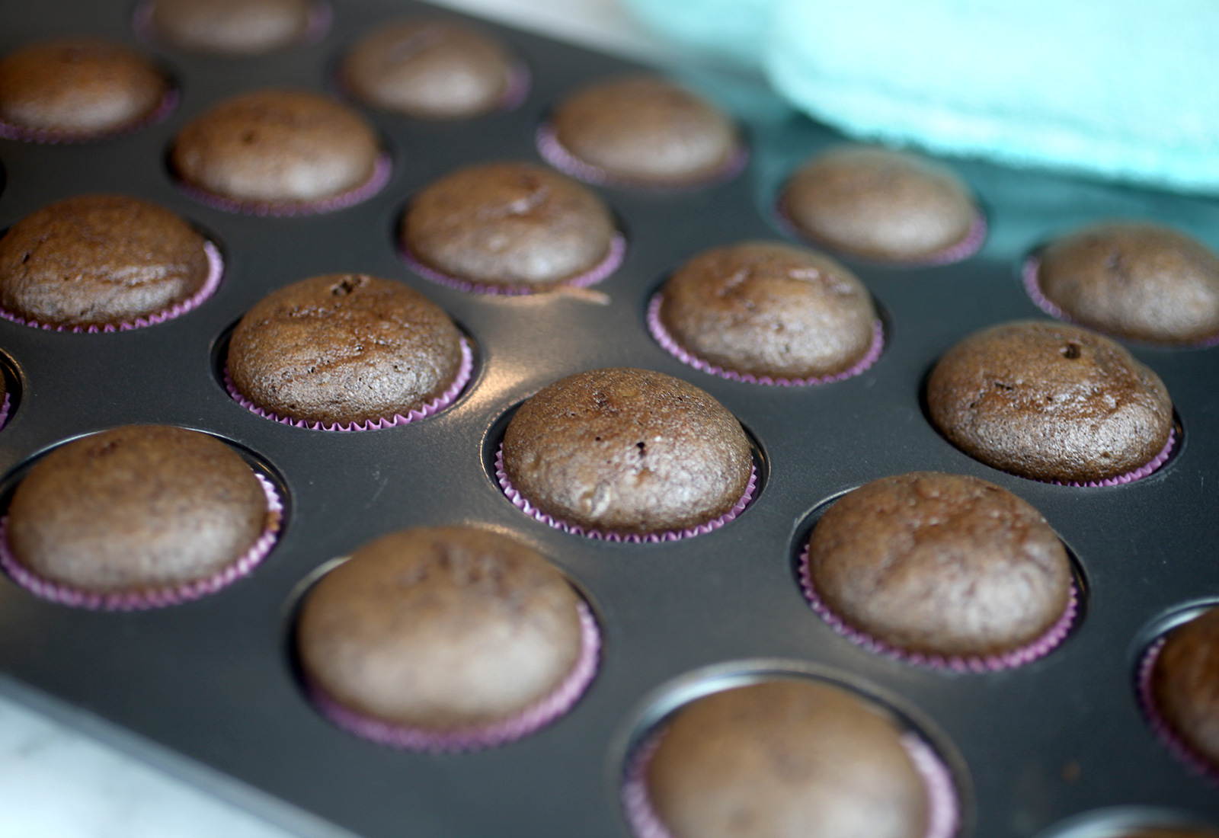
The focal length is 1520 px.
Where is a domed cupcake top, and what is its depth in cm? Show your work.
Location: (628, 453)
Endpoints: (503, 441), (753, 463)
Span in the image = sqrt((753 - 503)^2 + (463 - 441)^2) = 251 px
True span: about 4.8 cm
Depth = focal length * true span / span in the image = 1520 * 4.8 / 251 = 29.1 cm
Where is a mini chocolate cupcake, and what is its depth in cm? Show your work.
Location: (445, 640)
Endpoints: (296, 640), (599, 640)
Span in the image = 599 - 296 = 303 px
True span: about 5.0 cm
Depth = focal length * true span / span in the image = 1520 * 5.0 / 303 = 25.1 cm
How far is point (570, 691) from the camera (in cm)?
25.7
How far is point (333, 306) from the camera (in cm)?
31.4
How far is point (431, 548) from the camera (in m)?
0.264
